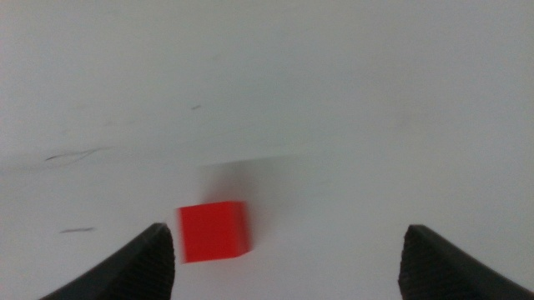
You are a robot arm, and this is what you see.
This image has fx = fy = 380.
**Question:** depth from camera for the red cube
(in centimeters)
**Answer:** 32.5 centimeters

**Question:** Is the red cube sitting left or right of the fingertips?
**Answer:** left

